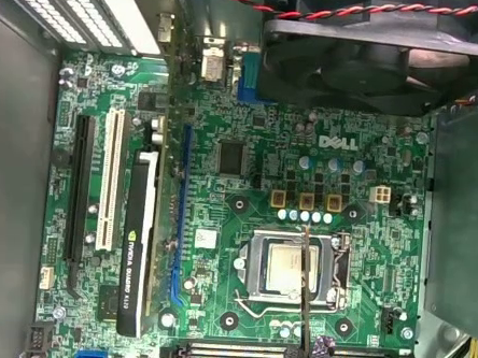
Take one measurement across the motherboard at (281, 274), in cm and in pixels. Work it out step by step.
Physical size ≈ 24.6 cm
Edges: (43, 241), (419, 293)
Size in pixels = √((419 - 43)² + (293 - 241)²) = 380 px
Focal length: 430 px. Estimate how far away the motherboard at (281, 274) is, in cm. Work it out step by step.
Depth = focal length · physical size / size in pixels = 430 · 24.6 / 380 = 27.8 cm
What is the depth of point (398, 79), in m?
0.18
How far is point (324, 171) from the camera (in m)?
0.28
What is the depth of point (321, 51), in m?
0.17
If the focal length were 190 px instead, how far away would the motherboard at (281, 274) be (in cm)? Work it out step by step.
Depth = focal length · physical size / size in pixels = 190 · 24.6 / 380 = 12.3 cm
